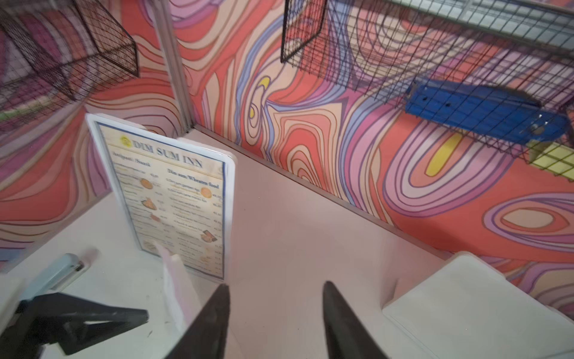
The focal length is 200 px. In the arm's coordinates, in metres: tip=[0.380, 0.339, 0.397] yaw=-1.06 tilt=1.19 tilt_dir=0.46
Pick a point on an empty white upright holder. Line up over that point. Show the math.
Empty white upright holder: at (481, 310)
Spot straight below the gripper: (252, 349)
Error right in the picture ≈ 0.359 m
Error up in the picture ≈ 0.042 m
Picture right, in the arm's axes = (cos(yaw), sin(yaw)) = (cos(-1.06), sin(-1.06)) = (0.489, -0.872)
Picture up, in the arm's axes = (-sin(yaw), cos(yaw)) = (0.872, 0.489)
Move = error right × picture right + error up × picture up = 0.359 × (0.489, -0.872) + 0.042 × (0.872, 0.489) = (0.212, -0.293) m
New position = tip + move = (0.380, 0.339) + (0.212, -0.293) = (0.592, 0.046) m
Length of the move = √(0.212² + (-0.293)²) = 0.362 m
Already lined up (within 0.02 m)? 0.362 ≥ 0.02, so no
